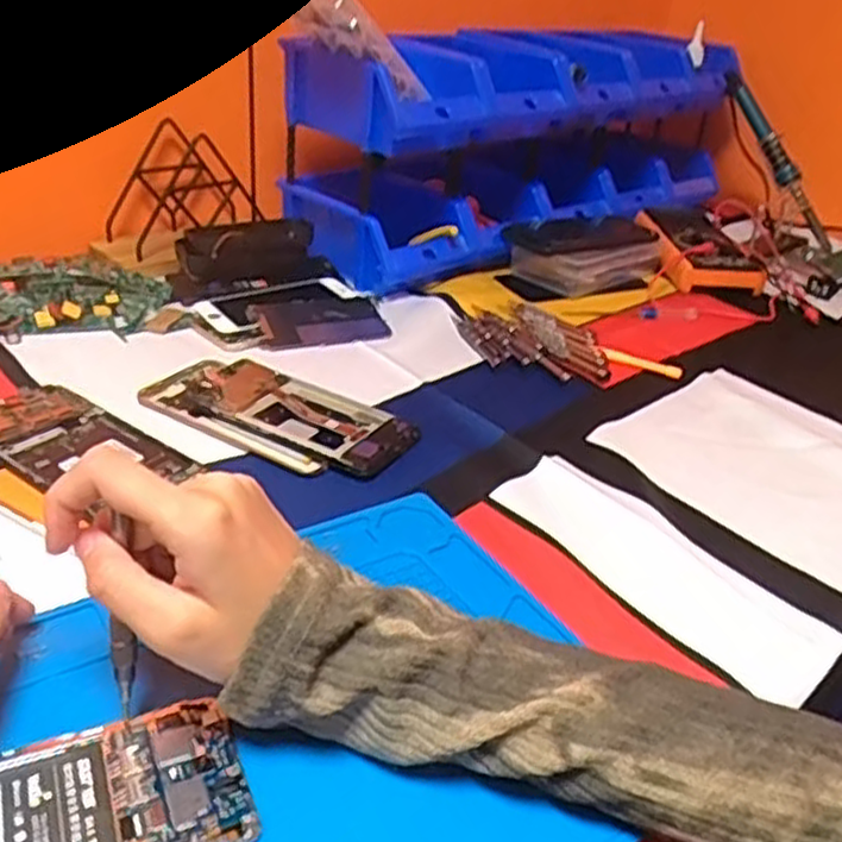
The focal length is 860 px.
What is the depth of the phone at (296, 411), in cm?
57.1
